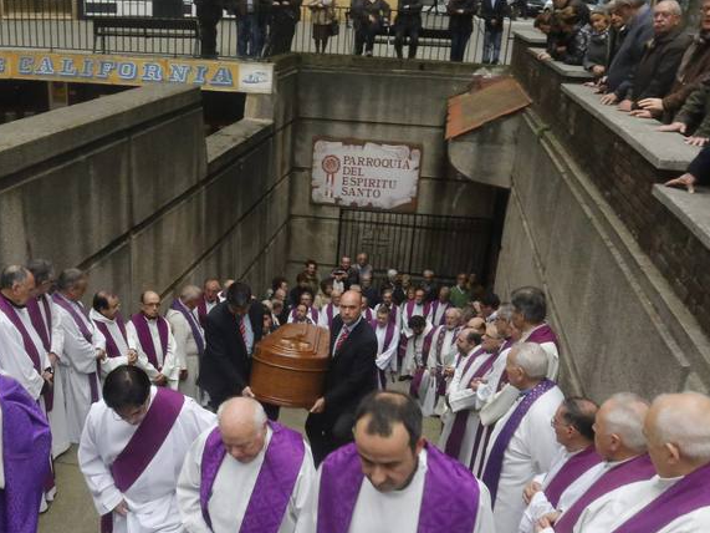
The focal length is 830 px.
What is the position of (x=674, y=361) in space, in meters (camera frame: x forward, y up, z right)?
(4.68, -0.53, 1.67)

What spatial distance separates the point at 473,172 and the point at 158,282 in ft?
22.3

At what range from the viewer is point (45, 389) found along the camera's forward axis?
20.3 ft

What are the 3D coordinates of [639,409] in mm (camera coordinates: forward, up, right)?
(3552, -598, 1143)

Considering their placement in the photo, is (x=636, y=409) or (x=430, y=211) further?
(x=430, y=211)

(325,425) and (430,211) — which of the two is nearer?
(325,425)

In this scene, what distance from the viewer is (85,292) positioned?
7629 millimetres

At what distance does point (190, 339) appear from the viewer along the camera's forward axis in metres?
7.92

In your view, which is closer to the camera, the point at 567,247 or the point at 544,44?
the point at 567,247

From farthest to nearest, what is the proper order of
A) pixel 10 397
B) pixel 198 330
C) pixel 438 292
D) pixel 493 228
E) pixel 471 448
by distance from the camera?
1. pixel 493 228
2. pixel 438 292
3. pixel 198 330
4. pixel 471 448
5. pixel 10 397

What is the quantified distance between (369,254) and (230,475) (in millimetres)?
14490

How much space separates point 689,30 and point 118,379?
6.29 m

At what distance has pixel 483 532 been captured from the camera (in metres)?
3.27

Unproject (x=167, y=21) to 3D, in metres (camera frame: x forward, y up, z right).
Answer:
(16.89, 4.86, -3.84)

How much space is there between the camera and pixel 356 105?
17.5 metres

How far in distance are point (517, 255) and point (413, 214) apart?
18.0ft

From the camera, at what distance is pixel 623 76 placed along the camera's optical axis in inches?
356

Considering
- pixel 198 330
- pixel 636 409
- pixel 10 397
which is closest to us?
pixel 10 397

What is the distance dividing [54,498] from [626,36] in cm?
725

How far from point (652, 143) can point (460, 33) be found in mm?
12908

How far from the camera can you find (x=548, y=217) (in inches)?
398

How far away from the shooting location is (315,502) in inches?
146

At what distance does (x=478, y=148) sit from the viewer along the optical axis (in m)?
14.9
